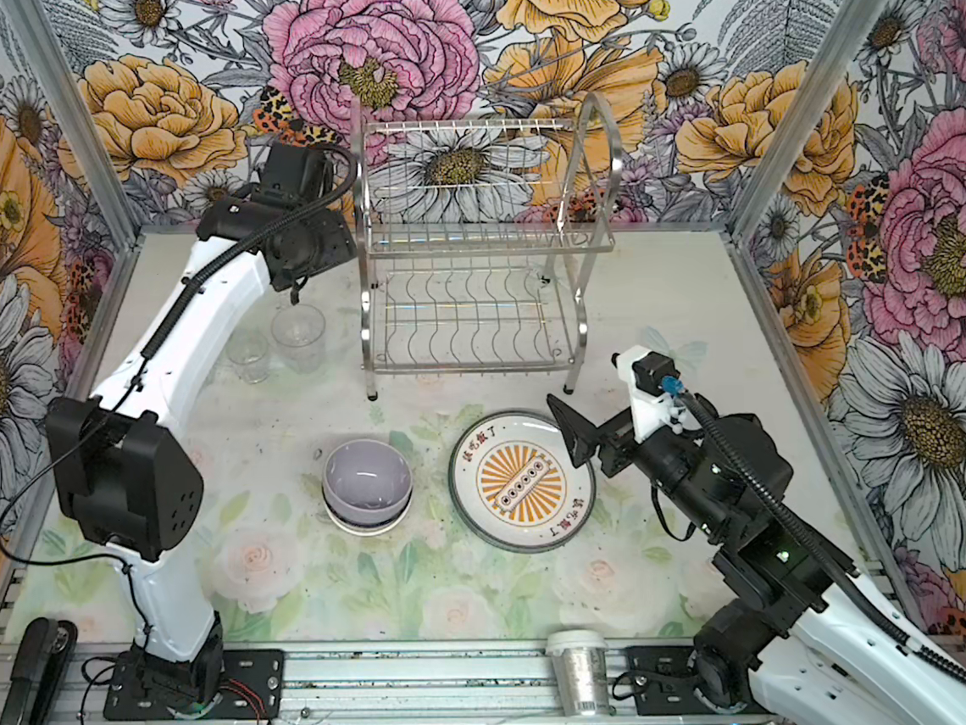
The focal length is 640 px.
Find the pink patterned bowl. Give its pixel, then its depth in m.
(380, 529), 0.812 m
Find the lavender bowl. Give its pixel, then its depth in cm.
(367, 482), 86.6 cm
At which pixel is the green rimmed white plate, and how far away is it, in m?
(565, 538), 0.837 m
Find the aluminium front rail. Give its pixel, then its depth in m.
(352, 679), 0.766 m
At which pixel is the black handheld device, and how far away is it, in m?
(44, 645), 0.735 m
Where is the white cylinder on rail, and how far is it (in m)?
(580, 657), 0.726 m
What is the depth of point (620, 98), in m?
1.070
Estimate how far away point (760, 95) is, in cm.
108.2
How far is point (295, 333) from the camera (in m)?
1.053
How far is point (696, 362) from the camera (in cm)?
105.3
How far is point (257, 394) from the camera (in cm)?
103.3
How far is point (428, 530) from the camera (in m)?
0.878
